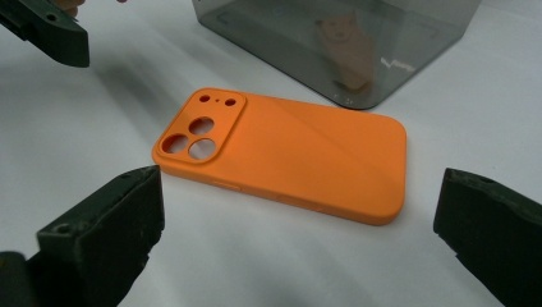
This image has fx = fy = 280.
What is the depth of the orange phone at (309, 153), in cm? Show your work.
True size ≈ 14.7 cm
Edge pixels: (172, 121), (404, 176)
Apparent size = √((404 - 172)² + (176 - 121)²) = 238 px
Depth = focal length · true size / apparent size = 280 · 14.7 / 238 = 17.3 cm
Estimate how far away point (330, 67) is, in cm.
20.0
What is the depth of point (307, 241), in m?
0.145
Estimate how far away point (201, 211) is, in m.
0.160
